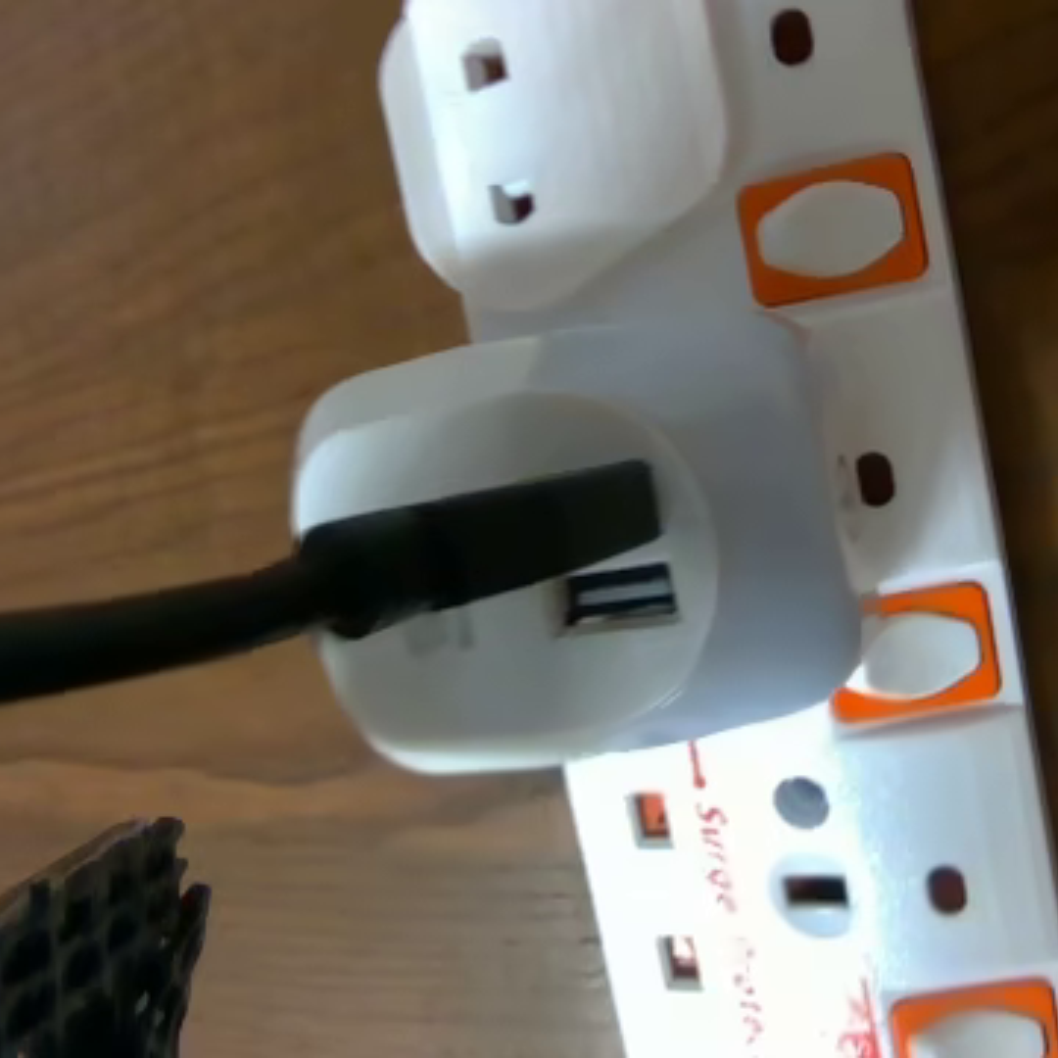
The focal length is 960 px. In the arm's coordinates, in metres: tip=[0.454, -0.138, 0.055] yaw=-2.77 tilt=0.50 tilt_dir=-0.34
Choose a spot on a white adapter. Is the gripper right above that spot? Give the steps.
White adapter: at (650, 650)
Where the gripper would land: (726, 752)
Error right in the picture ~ 0.002 m
Error up in the picture ~ 0.022 m
Picture right, in the arm's axes = (cos(yaw), sin(yaw)) = (cos(-2.77), sin(-2.77)) = (-0.932, -0.363)
Picture up, in the arm's axes = (-sin(yaw), cos(yaw)) = (0.363, -0.932)
Move = error right * picture right + error up * picture up = 0.002 * (-0.932, -0.363) + 0.022 * (0.363, -0.932) = (0.006, -0.021) m
Goal = tip + move = (0.454, -0.138) + (0.006, -0.021) = (0.460, -0.159) m
Length of the move = sqrt(0.006**2 + (-0.021)**2) = 0.022 m
Lined up (within 0.02 m)? 0.022 >= 0.02, so no
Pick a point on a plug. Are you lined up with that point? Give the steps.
Plug: at (553, 98)
Where the gripper would land: (726, 752)
Error right in the picture ~ -0.022 m
Error up in the picture ~ 0.086 m
Picture right, in the arm's axes = (cos(yaw), sin(yaw)) = (cos(-2.77), sin(-2.77)) = (-0.932, -0.363)
Picture up, in the arm's axes = (-sin(yaw), cos(yaw)) = (0.363, -0.932)
Move = error right * picture right + error up * picture up = -0.022 * (-0.932, -0.363) + 0.086 * (0.363, -0.932) = (0.052, -0.072) m
Goal = tip + move = (0.454, -0.138) + (0.052, -0.072) = (0.506, -0.210) m
Length of the move = sqrt(0.052**2 + (-0.072)**2) = 0.089 m
Lined up (within 0.02 m)? 0.089 >= 0.02, so no
